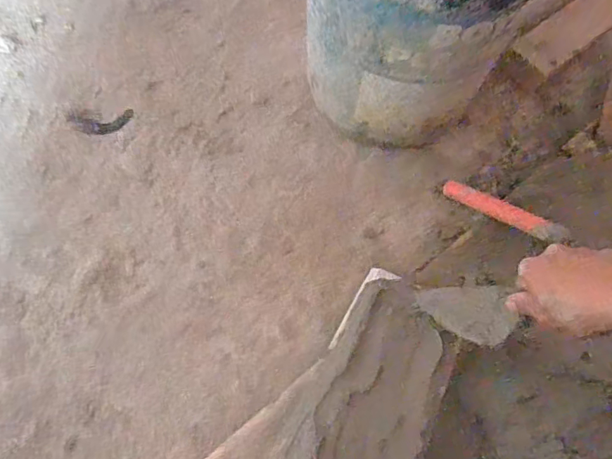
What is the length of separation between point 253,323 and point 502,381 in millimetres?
293

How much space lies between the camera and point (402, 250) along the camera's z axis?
2.089ft

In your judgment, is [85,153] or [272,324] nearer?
[272,324]

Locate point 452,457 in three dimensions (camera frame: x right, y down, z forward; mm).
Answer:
(162, 253, 535)

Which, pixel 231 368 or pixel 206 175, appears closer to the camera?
pixel 231 368

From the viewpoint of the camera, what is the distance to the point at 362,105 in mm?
625

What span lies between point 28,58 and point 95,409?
543 millimetres

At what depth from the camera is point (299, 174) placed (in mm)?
678

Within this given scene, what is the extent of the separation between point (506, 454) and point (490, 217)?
28.1cm

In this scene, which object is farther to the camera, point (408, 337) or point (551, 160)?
point (551, 160)

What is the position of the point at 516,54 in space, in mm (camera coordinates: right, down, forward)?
(311, -258, 712)

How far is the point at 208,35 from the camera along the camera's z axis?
0.785m

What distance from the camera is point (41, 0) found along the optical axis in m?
0.795

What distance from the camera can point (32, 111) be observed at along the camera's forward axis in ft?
2.303

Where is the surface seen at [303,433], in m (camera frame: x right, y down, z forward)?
(-0.002, 0.199, 0.470)

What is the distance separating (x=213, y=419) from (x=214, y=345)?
0.082 meters

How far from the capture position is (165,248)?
617 mm

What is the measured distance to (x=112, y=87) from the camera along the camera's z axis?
2.369 ft

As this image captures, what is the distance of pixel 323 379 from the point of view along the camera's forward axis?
51.9 centimetres

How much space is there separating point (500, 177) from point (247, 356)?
1.428 ft

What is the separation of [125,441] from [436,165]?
52.4 cm

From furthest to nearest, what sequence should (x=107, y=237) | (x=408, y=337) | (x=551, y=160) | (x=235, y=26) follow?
(x=235, y=26), (x=551, y=160), (x=107, y=237), (x=408, y=337)

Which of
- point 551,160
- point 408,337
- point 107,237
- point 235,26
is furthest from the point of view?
point 235,26
